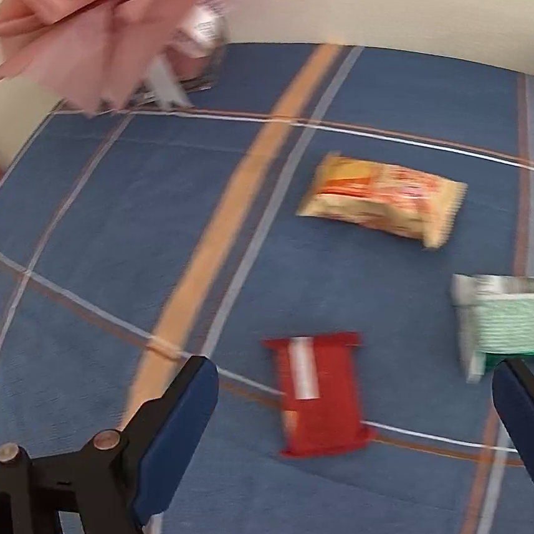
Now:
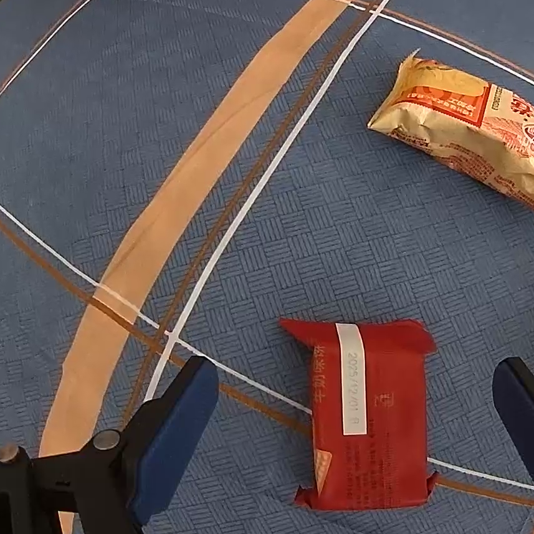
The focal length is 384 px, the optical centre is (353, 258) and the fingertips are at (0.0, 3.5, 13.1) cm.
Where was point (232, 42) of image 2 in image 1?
[216, 170]
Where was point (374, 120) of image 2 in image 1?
[306, 210]
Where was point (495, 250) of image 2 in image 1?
[407, 276]
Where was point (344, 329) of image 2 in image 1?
[298, 340]
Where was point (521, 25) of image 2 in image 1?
[425, 98]
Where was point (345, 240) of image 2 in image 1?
[302, 288]
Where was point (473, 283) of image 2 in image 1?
[393, 301]
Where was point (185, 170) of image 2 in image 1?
[197, 260]
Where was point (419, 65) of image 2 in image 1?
[334, 163]
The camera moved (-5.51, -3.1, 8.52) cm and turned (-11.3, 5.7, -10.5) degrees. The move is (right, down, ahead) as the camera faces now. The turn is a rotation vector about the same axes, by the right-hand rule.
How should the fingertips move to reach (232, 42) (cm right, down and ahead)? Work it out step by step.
Same point in image 1: (216, 170)
Lens distortion: too large to triangulate
Estimated depth ≈ 19.3 cm
Right of the camera ≈ -7.2 cm
Down from the camera ≈ -12.8 cm
Offset = (right, down, depth) - fingertips = (-7.2, -12.8, 19.3) - (0.0, 3.5, 13.1) = (-7.2, -16.3, 6.2) cm
Between the fingers? no
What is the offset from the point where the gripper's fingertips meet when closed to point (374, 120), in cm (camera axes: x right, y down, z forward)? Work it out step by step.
Same point in image 1: (306, 210)
Lens distortion: small
Without the rotation = (306, 210) rotated by (11.3, -5.7, 10.5) degrees = (281, 117)
Disparity in x = 281 - 374 = -93 px
Pixels from centre = 281 - 353 = -72 px
Depth = (focal length · move right - pixels from centre · move ahead) / disparity = (384 · (-5.51) - (-72) · 8.52) / (-93) = (-2115.84 - (-613.44)) / (-93) = -1502.4 / (-93) = 16.2 cm
Right of the camera ≈ 1.0 cm
Down from the camera ≈ -6.1 cm
Offset = (right, down, depth) - fingertips = (1.0, -6.1, 16.2) - (0.0, 3.5, 13.1) = (1.0, -9.6, 3.1) cm
Between the fingers? no
